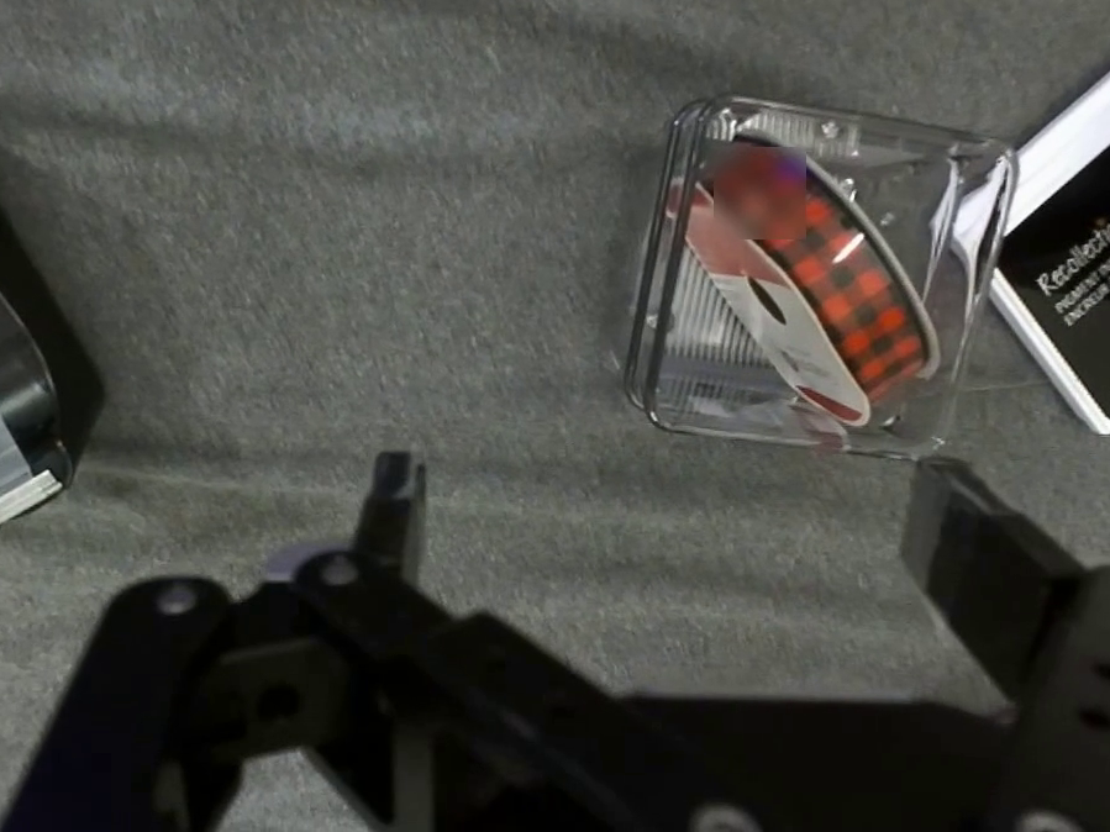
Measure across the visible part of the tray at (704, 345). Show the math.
Real size ≈ 10.7 cm
Edge pixels: (786, 444), (842, 112)
Apparent size = √((842 − 786)² + (444 − 112)²) = 337 px
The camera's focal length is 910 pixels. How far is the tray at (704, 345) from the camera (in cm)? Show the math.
Depth = focal length × real size ÷ apparent size = 910 × 10.7 ÷ 337 = 28.9 cm
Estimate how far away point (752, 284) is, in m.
0.272
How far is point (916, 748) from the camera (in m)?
0.089
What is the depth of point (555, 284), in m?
0.367
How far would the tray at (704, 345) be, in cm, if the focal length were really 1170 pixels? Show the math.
Depth = focal length × real size ÷ apparent size = 1170 × 10.7 ÷ 337 = 37.1 cm
